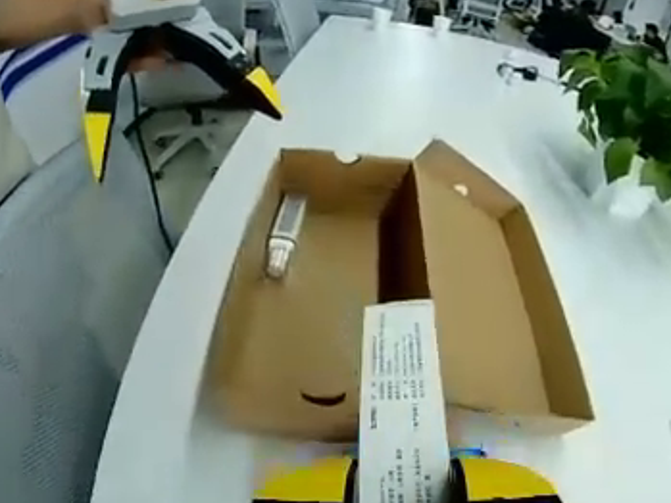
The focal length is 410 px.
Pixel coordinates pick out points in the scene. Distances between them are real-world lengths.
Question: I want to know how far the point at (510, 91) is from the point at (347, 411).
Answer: approx. 100.3 cm

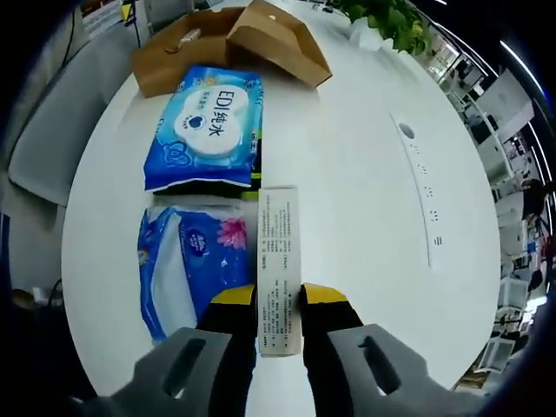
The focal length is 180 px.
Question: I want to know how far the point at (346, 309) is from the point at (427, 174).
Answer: approx. 31.1 cm

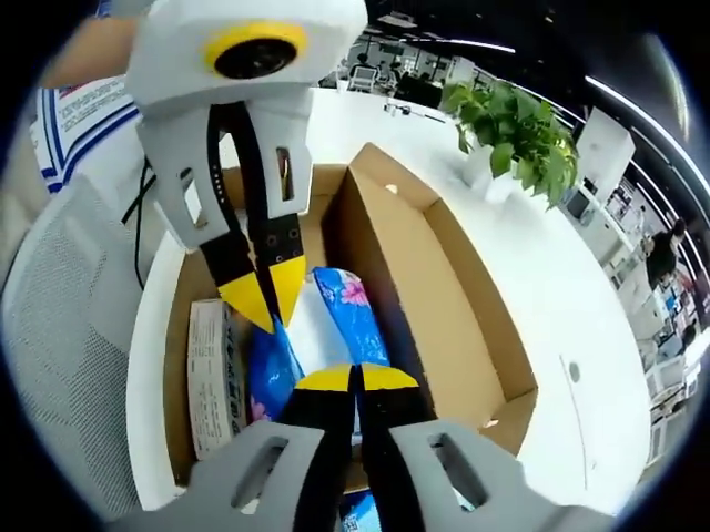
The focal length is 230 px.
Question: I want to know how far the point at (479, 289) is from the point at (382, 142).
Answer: approx. 50.4 cm

